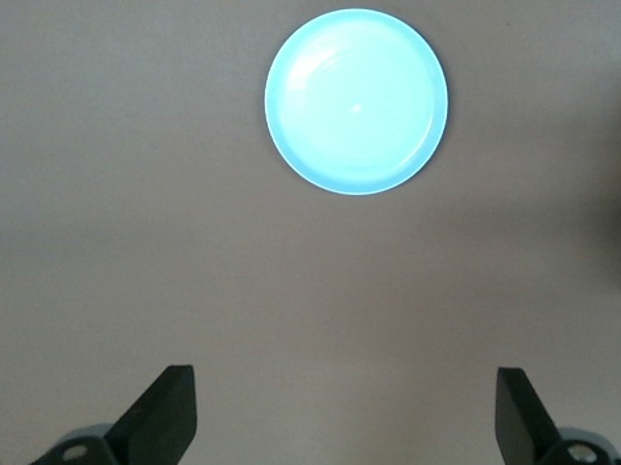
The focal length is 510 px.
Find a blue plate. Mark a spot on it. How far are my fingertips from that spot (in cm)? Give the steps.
Where the fingertips would meet: at (345, 396), depth ~ 16.4 cm
Blue plate: at (356, 84), depth ~ 52.2 cm
Forward = object depth - fingertip depth = 52.2 - 16.4 = 35.8 cm
Right of the fingertips ~ -1.1 cm
Down from the fingertips ~ -18.3 cm
Straight-line distance = sqrt(forward**2 + right**2 + down**2) = sqrt(35.8**2 + (-1.1)**2 + (-18.3)**2) = 40.2 cm
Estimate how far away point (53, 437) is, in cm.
64.6
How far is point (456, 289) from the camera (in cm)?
57.6
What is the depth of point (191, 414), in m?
0.153
